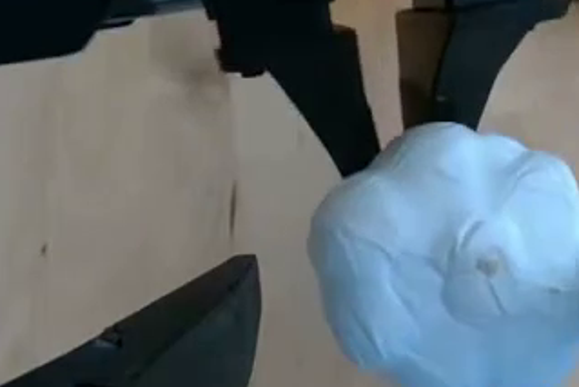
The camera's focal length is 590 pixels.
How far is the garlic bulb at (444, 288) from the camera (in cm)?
11.5
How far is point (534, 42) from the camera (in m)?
0.361
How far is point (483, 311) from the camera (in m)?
0.106
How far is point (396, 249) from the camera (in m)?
0.106
